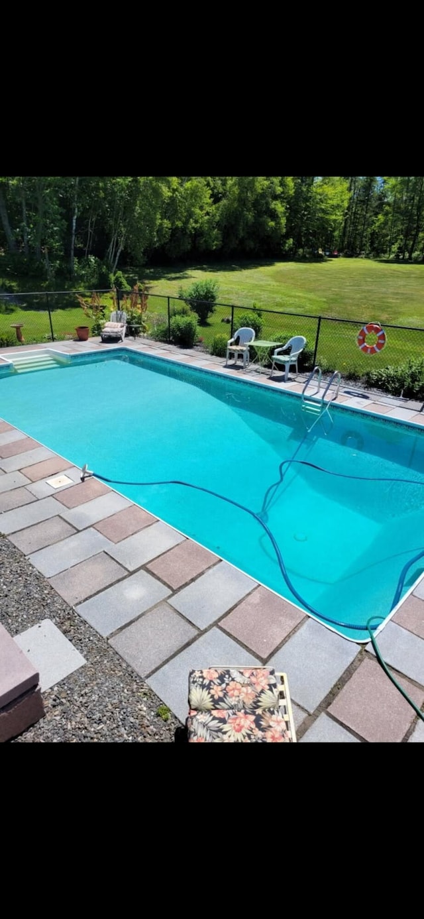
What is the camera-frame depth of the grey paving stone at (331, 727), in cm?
243.0
